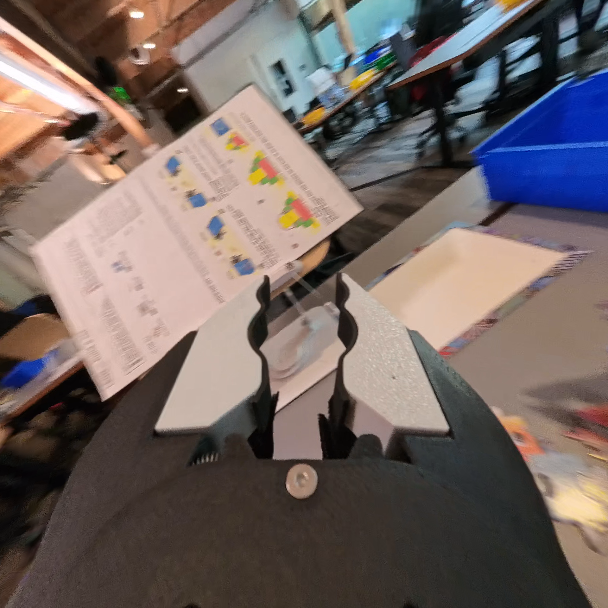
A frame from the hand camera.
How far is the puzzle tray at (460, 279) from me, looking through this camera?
0.401 m
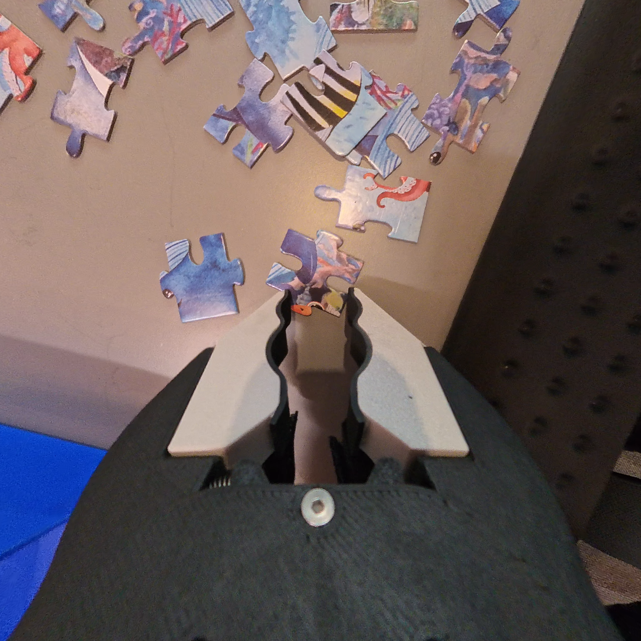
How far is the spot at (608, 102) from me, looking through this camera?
0.126 m
